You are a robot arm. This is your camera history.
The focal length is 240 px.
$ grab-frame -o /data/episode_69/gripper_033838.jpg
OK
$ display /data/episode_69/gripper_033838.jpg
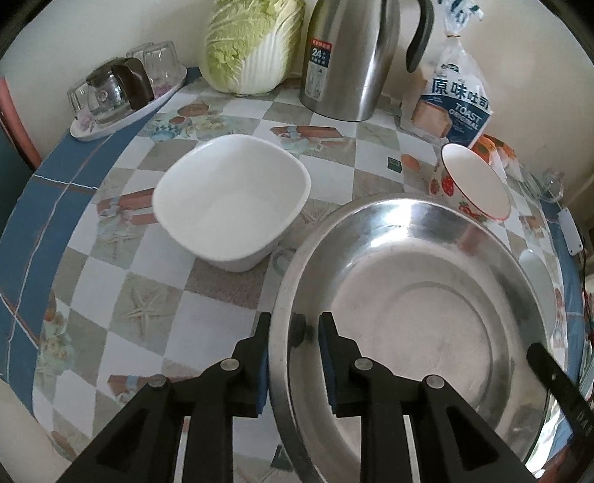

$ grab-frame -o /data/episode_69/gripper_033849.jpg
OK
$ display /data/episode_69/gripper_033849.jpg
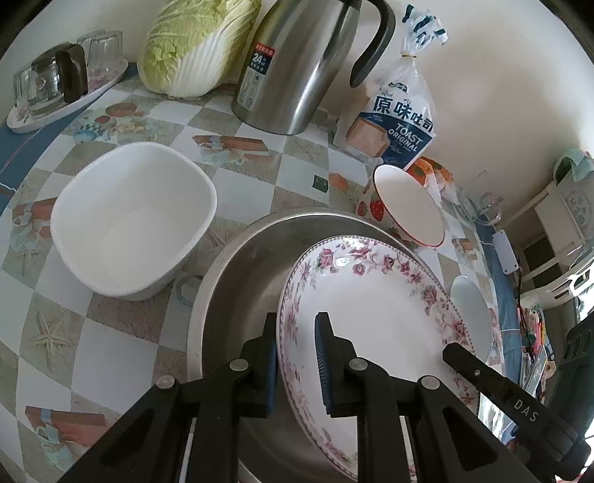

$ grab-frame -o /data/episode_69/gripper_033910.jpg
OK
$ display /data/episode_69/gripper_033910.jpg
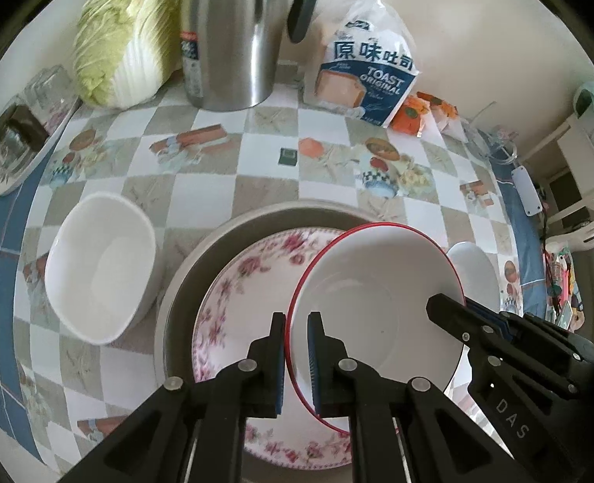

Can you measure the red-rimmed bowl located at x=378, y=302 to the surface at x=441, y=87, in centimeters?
around 48.6 cm

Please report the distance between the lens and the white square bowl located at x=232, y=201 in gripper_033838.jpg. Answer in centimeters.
around 23.5 cm

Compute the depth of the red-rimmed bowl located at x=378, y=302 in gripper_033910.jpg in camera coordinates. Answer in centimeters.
around 16.2 cm

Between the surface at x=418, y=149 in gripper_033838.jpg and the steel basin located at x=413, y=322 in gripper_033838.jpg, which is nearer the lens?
the steel basin located at x=413, y=322 in gripper_033838.jpg

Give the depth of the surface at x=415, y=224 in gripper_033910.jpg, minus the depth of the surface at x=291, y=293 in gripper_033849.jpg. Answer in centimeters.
14.0 cm

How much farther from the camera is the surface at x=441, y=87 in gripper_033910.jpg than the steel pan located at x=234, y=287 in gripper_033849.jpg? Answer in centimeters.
22.2 cm

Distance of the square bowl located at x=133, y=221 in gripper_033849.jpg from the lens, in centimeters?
around 17.7 cm

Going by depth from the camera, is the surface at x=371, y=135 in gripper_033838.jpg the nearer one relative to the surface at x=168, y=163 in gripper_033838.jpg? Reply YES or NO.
NO

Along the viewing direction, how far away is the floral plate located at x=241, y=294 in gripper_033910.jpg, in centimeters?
around 17.1 cm

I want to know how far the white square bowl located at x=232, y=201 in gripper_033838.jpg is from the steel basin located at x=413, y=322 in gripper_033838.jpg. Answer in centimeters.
around 19.7 cm

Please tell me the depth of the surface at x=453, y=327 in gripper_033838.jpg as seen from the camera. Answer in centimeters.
around 14.9 cm

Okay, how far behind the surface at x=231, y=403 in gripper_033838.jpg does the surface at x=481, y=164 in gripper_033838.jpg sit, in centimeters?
around 17.7 cm

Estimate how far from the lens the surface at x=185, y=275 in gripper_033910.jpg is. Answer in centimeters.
around 14.9 cm

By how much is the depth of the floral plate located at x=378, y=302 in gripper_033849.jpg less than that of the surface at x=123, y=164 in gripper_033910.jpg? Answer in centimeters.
3.9 cm

